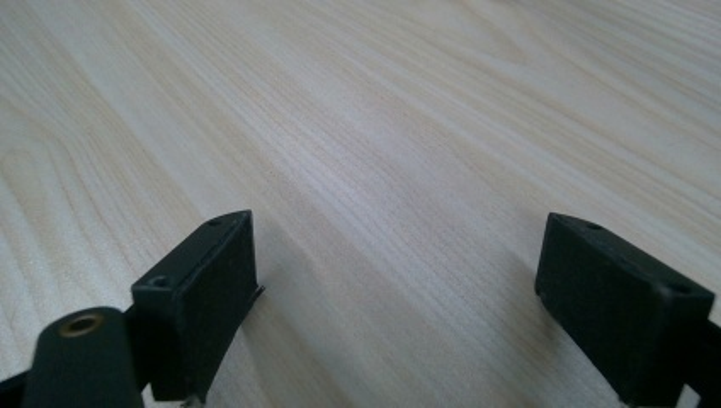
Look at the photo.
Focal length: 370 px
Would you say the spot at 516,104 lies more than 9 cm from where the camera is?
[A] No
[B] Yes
B
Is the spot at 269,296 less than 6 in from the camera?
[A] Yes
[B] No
A
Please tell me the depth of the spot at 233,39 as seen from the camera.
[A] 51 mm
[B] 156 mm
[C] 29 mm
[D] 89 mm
B
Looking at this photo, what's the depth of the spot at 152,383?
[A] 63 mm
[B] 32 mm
A
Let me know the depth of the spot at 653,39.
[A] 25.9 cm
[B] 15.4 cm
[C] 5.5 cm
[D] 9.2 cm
B
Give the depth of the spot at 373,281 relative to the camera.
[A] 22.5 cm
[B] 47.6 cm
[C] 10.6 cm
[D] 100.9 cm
C
